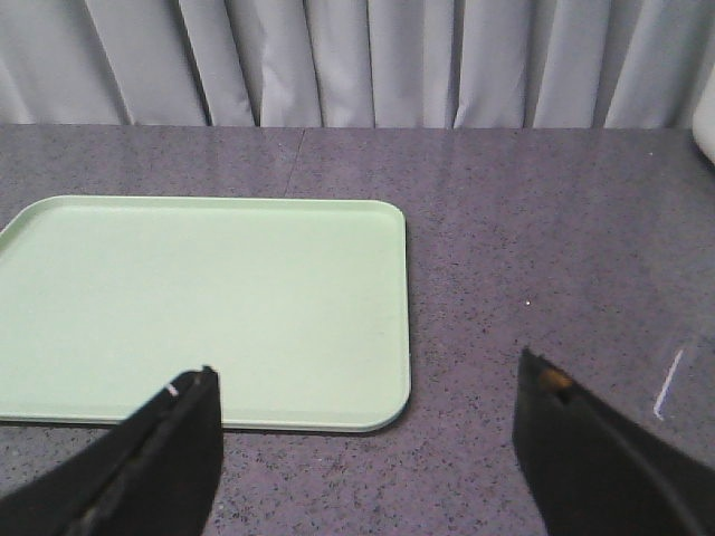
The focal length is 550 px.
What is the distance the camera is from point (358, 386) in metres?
0.380

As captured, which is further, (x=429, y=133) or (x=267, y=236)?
(x=429, y=133)

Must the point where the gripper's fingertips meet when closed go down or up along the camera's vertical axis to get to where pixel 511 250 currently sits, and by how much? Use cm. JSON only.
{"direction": "up", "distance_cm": 3.6}

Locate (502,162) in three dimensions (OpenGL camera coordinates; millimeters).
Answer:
(171, 107, -638)

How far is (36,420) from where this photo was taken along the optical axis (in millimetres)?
362

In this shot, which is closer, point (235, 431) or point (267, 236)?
point (235, 431)

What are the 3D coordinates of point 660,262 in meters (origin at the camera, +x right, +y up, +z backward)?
(0.268, -0.007, -0.486)

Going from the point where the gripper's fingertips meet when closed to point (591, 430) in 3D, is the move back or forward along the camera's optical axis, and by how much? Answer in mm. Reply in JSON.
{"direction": "back", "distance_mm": 33}

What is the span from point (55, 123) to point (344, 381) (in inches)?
23.56

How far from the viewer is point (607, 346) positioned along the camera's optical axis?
0.410 m

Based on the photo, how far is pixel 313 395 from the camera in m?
0.375

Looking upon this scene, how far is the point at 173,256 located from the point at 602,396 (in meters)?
0.365

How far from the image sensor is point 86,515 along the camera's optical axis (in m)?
0.066

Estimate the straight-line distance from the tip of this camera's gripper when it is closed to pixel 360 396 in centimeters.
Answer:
26.4

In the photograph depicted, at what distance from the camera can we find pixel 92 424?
1.194 ft

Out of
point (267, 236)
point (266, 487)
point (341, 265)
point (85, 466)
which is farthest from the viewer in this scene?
point (267, 236)

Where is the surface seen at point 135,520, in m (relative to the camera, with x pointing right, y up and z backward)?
(-0.031, -0.037, -0.078)

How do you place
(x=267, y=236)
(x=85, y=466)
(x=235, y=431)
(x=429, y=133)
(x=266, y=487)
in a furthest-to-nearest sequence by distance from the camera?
(x=429, y=133)
(x=267, y=236)
(x=235, y=431)
(x=266, y=487)
(x=85, y=466)

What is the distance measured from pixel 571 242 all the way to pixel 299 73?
38.4 cm

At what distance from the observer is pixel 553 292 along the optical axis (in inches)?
18.08

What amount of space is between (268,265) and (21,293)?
20.4cm

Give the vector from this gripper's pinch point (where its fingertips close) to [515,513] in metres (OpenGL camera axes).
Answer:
(0.088, -0.113, -0.196)

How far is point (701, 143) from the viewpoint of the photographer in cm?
61.1

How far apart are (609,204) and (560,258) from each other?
11.5cm

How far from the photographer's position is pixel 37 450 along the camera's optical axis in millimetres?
350

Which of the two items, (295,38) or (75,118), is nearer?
(295,38)

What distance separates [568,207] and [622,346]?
0.192 m
